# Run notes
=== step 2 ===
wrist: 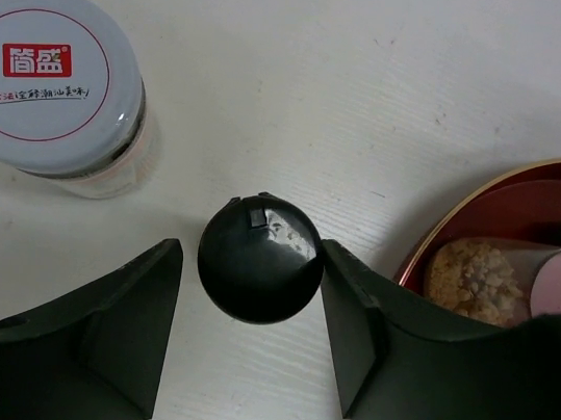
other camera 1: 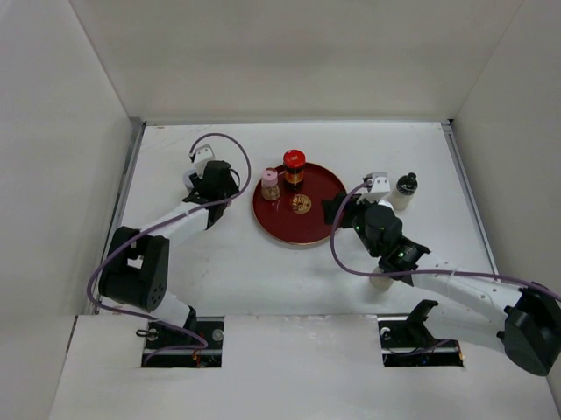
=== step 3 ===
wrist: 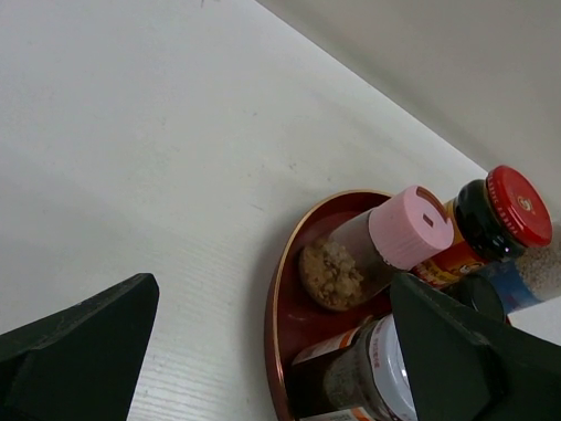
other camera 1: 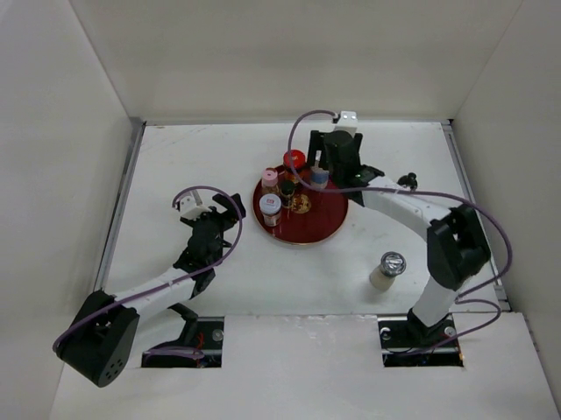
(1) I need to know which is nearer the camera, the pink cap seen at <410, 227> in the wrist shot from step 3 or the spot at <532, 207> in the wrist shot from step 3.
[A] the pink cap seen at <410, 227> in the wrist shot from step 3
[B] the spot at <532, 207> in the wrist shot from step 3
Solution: [A] the pink cap seen at <410, 227> in the wrist shot from step 3
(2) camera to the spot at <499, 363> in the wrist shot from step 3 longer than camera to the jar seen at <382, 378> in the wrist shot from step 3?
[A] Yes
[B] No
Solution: [B] No
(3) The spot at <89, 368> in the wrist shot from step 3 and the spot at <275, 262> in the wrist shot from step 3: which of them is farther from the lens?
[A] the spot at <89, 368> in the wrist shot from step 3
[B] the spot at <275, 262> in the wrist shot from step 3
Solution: [B] the spot at <275, 262> in the wrist shot from step 3
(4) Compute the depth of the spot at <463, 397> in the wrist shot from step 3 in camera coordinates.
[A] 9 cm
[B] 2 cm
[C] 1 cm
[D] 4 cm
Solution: [A] 9 cm
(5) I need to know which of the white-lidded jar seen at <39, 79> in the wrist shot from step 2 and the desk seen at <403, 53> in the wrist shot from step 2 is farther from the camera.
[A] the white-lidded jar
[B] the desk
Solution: [B] the desk
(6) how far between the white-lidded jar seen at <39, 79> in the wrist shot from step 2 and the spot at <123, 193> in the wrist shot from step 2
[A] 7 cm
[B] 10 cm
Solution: [B] 10 cm
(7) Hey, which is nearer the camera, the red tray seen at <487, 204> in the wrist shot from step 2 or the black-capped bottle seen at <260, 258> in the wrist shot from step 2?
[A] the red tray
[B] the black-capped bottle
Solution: [B] the black-capped bottle
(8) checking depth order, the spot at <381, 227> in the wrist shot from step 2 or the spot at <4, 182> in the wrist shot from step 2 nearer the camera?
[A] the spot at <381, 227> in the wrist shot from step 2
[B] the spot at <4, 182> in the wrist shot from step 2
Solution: [B] the spot at <4, 182> in the wrist shot from step 2
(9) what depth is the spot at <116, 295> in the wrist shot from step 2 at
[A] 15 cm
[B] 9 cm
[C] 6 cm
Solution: [B] 9 cm
